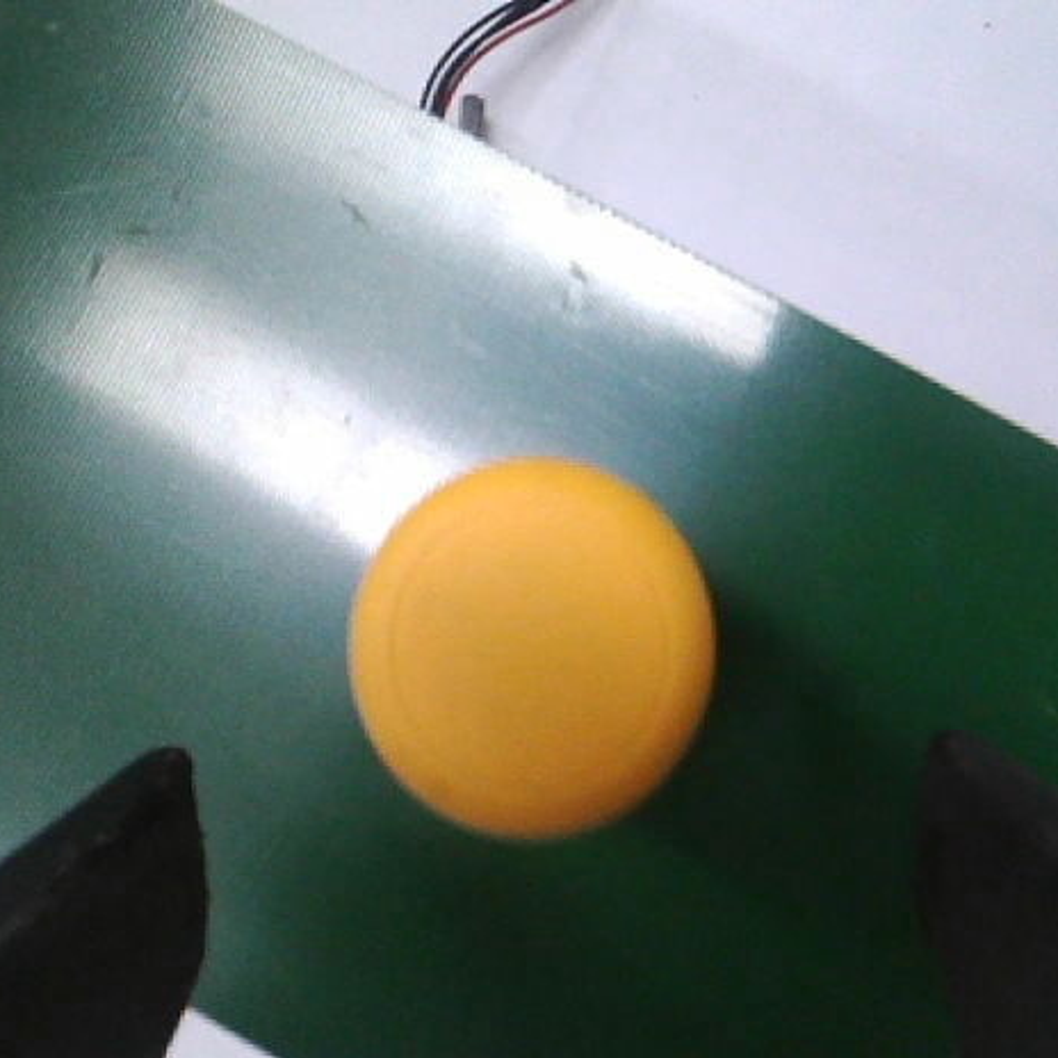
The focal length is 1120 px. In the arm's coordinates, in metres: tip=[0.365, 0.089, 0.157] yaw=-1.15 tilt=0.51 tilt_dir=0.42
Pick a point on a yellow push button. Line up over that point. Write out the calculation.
Yellow push button: at (534, 628)
Spot straight below the gripper: (584, 829)
Error right in the image ≈ -0.005 m
Error up in the image ≈ 0.021 m
Image right, in the arm's axes = (cos(yaw), sin(yaw)) = (cos(-1.15), sin(-1.15)) = (0.408, -0.913)
Image up, in the arm's axes = (-sin(yaw), cos(yaw)) = (0.913, 0.408)
Move = error right × image right + error up × image up = -0.005 × (0.408, -0.913) + 0.021 × (0.913, 0.408) = (0.017, 0.013) m
Target = tip + move = (0.365, 0.089) + (0.017, 0.013) = (0.382, 0.102) m
Length of the move = √(0.017² + 0.013²) = 0.021 m
Already lined up (within 0.02 m)? 0.021 ≥ 0.02, so no
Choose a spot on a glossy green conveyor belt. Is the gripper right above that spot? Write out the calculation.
Glossy green conveyor belt: at (181, 302)
Spot straight below the gripper: (584, 829)
Error right in the image ≈ -0.067 m
Error up in the image ≈ 0.083 m
Image right, in the arm's axes = (cos(yaw), sin(yaw)) = (cos(-1.15), sin(-1.15)) = (0.408, -0.913)
Image up, in the arm's axes = (-sin(yaw), cos(yaw)) = (0.913, 0.408)
Move = error right × image right + error up × image up = -0.067 × (0.408, -0.913) + 0.083 × (0.913, 0.408) = (0.048, 0.095) m
Target = tip + move = (0.365, 0.089) + (0.048, 0.095) = (0.413, 0.184) m
Length of the move = √(0.048² + 0.095²) = 0.106 m
Lined up (within 0.02 m)? 0.106 ≥ 0.02, so no
